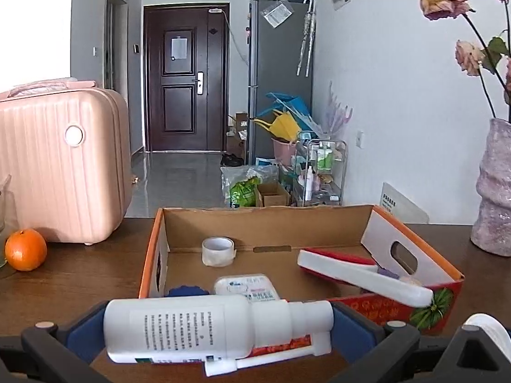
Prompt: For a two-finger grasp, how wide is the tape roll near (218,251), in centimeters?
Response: 4.7 cm, roughly.

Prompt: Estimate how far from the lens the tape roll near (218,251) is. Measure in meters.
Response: It's about 0.453 m away.

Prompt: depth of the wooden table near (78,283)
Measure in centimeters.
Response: Estimated at 41.6 cm.

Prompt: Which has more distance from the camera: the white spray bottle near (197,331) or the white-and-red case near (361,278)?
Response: The white-and-red case is the more distant one.

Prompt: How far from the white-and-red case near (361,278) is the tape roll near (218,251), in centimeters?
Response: Somewhere around 20.3 cm.

